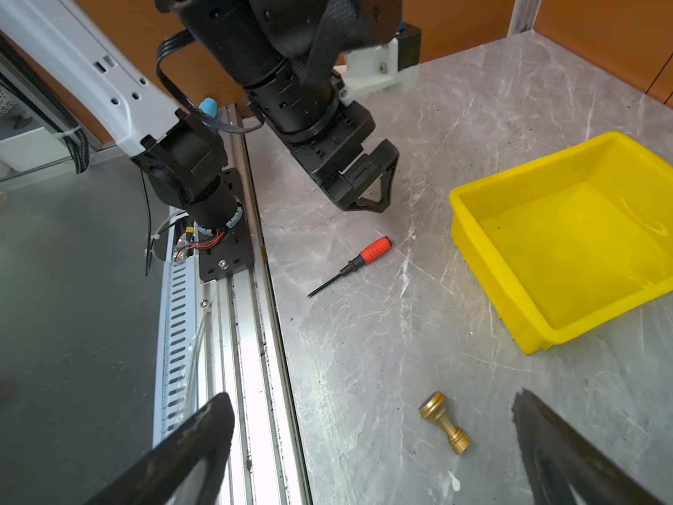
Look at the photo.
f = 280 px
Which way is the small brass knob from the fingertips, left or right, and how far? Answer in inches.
right: 2.2 inches

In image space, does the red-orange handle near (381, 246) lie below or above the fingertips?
above

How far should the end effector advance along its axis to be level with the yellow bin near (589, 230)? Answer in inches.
10.7 inches

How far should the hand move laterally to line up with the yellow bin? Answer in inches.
right: 11.2 inches

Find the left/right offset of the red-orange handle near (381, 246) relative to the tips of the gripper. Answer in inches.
right: 0.5 inches

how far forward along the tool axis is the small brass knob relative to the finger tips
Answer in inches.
4.0 inches

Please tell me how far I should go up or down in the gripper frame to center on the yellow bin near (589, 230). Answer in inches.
down: 2.5 inches

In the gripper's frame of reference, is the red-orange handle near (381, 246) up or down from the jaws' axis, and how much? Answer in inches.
down: 3.2 inches

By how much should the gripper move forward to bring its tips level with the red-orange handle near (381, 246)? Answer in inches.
10.5 inches

